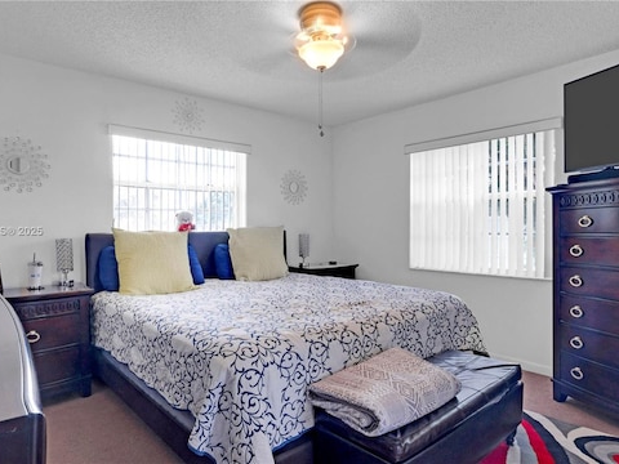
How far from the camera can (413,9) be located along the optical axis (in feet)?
7.77

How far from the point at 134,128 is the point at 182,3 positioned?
1537 mm

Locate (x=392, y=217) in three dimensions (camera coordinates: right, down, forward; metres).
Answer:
(0.92, -0.17, 4.54)

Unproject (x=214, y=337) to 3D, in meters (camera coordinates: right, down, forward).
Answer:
(-0.42, 0.47, 1.76)

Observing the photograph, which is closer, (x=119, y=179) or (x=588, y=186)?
(x=588, y=186)

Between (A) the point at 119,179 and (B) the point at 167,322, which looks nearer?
(B) the point at 167,322

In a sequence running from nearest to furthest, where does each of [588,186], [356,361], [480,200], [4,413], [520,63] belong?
[4,413] < [356,361] < [588,186] < [520,63] < [480,200]

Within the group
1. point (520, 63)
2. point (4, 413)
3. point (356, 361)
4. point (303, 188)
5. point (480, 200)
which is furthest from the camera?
point (303, 188)

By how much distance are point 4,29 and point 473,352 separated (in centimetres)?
371

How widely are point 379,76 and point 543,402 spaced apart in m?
2.77

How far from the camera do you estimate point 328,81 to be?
352 centimetres

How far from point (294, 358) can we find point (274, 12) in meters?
1.92

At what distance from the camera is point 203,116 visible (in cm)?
393

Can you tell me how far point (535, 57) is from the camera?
3120 millimetres

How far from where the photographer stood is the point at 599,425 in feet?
8.33

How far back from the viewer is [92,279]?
10.2 ft

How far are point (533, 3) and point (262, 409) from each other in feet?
8.53

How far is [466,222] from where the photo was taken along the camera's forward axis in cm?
397

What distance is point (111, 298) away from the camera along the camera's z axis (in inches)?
110

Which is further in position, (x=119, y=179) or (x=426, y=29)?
(x=119, y=179)

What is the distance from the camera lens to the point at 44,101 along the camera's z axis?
303 centimetres

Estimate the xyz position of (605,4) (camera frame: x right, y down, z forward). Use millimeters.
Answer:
(1702, -1314, 2407)

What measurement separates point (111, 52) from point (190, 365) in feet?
7.74
